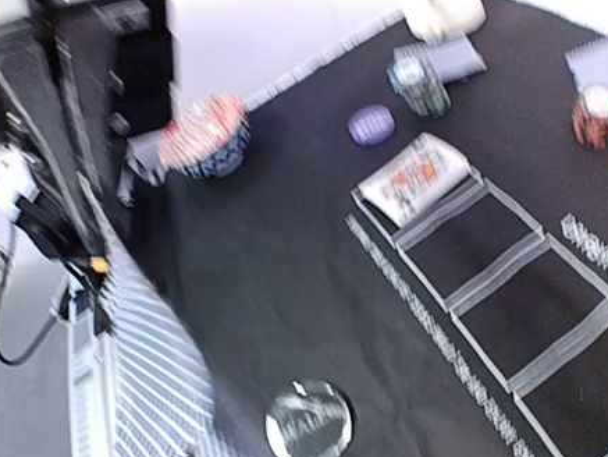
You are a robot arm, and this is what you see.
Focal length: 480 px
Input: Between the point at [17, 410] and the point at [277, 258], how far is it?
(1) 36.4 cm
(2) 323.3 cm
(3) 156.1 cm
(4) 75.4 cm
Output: (1)
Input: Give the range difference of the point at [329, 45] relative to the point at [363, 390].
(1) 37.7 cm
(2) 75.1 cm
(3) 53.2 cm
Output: (1)
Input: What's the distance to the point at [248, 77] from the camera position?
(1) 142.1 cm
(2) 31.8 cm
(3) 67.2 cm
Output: (3)
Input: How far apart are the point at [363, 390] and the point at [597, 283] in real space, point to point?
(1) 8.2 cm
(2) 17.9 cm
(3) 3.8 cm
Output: (2)
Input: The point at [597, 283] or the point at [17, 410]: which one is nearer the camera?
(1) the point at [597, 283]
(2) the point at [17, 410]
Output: (1)
